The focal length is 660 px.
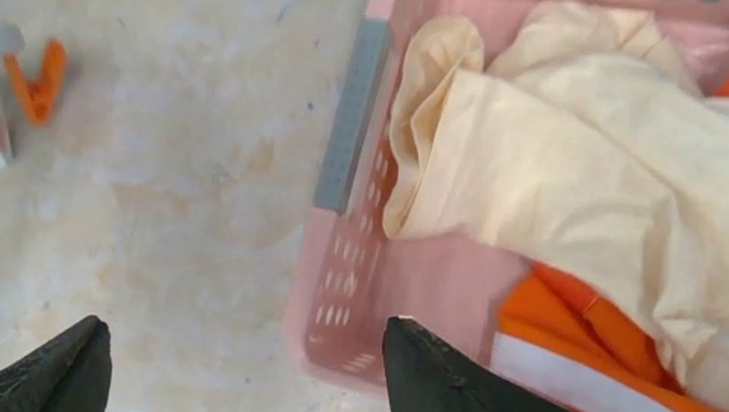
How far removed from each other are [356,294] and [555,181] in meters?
0.103

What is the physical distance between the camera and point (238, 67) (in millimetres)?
368

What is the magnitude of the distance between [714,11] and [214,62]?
0.245 m

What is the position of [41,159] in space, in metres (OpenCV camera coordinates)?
(-0.195, -0.029, 0.375)

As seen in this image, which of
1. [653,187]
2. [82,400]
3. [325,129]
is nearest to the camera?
[82,400]

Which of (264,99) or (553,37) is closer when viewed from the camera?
(553,37)

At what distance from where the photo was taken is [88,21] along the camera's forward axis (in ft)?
1.269

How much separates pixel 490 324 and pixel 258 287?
0.389ft

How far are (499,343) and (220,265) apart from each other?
149 mm

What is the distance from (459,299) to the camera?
328 mm

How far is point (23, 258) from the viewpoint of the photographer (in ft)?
1.198

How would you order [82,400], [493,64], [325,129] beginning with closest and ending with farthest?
[82,400] → [493,64] → [325,129]

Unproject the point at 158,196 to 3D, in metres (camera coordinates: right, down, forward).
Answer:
(-0.117, -0.006, 0.360)

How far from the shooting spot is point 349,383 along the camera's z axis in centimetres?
24.7

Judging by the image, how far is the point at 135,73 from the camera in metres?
0.376

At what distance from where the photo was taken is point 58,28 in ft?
1.277

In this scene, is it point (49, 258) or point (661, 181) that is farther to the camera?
point (49, 258)

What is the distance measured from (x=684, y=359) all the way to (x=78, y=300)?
299 mm

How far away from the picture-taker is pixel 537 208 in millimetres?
313

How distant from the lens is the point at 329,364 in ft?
0.849

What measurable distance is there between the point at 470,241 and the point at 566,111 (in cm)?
7.5

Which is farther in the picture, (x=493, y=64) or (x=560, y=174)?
(x=493, y=64)

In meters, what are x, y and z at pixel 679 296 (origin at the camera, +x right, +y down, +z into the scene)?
(0.119, 0.035, 0.268)
